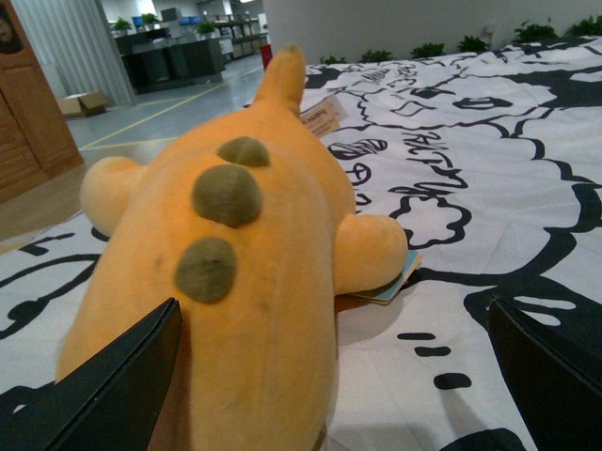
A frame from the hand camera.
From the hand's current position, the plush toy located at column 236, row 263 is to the left.
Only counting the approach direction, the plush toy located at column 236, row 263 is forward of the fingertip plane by 17 mm.
